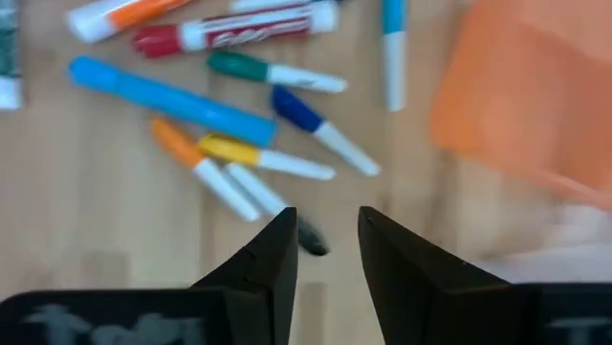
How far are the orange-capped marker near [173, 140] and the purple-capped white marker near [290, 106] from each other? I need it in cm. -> 7
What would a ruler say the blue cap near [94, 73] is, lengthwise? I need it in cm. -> 12
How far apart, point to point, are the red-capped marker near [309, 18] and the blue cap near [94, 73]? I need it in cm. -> 13
